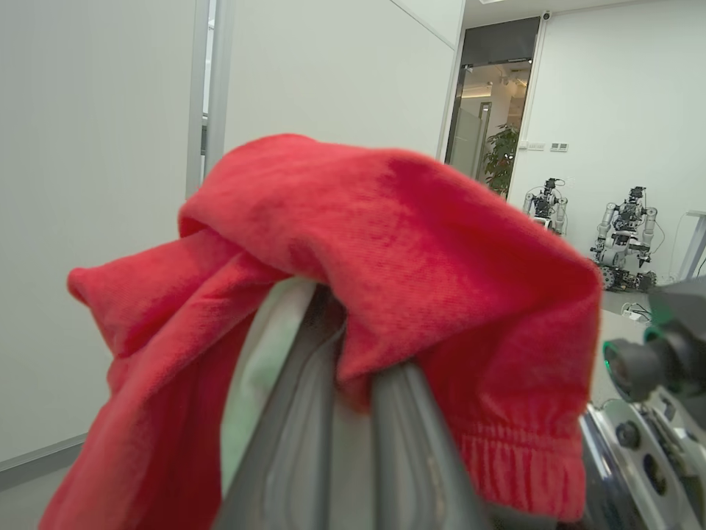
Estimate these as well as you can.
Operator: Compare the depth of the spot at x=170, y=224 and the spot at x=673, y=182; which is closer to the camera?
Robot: The spot at x=170, y=224
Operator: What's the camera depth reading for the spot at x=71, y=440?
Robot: 70.3 cm
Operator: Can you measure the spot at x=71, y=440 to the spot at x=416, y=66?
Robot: 146.6 cm
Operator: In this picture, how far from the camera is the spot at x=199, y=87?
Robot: 73.6 cm
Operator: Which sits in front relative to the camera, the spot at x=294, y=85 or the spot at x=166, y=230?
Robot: The spot at x=166, y=230
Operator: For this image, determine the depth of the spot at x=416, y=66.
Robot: 127.8 cm
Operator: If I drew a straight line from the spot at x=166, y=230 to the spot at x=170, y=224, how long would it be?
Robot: 1.4 cm
